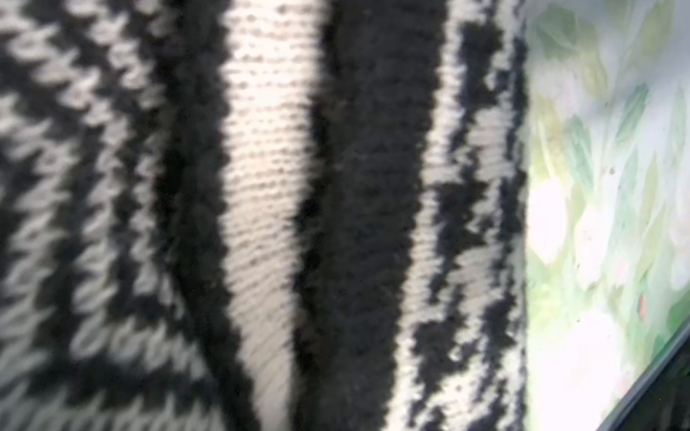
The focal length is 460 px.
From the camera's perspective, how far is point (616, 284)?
311mm

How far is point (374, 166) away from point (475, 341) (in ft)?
0.153

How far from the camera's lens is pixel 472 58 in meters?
0.092

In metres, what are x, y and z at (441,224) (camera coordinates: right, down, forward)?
(0.017, 0.001, 0.093)

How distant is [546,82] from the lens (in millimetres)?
218

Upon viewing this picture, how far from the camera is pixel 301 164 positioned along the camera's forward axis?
74mm

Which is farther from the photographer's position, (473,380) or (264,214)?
(473,380)

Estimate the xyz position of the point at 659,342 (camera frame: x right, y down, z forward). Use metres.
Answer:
(0.212, 0.082, 0.385)

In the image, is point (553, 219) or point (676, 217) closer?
point (553, 219)

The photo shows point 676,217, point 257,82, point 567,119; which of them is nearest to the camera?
point 257,82

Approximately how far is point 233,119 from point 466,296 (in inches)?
2.40

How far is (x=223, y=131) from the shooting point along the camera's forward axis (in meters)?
0.064

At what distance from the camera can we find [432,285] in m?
0.093

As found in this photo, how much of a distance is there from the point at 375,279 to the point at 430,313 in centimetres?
1.7

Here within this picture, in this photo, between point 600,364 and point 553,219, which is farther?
point 600,364

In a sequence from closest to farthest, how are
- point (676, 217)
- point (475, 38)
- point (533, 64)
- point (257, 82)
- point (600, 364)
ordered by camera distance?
point (257, 82) < point (475, 38) < point (533, 64) < point (600, 364) < point (676, 217)

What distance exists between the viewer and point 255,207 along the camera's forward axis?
0.229 feet

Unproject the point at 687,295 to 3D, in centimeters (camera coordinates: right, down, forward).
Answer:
(24.4, 5.3, 40.8)

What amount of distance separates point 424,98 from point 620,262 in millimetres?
268

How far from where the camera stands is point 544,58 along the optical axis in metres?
0.214

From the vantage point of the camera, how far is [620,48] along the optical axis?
0.261 meters

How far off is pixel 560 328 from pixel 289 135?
23.9cm

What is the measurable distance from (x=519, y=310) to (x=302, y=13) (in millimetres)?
86
